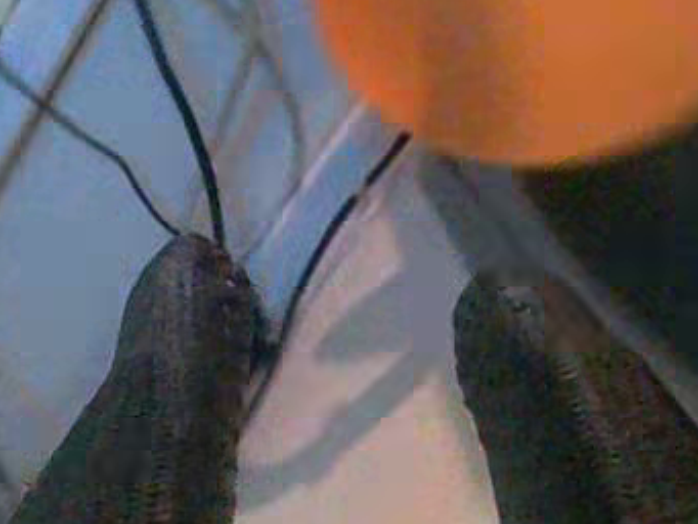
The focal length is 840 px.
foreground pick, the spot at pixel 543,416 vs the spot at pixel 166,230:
the spot at pixel 543,416
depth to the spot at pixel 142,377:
7.2 cm
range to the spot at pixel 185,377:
7.4 cm
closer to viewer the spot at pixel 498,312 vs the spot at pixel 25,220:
the spot at pixel 498,312
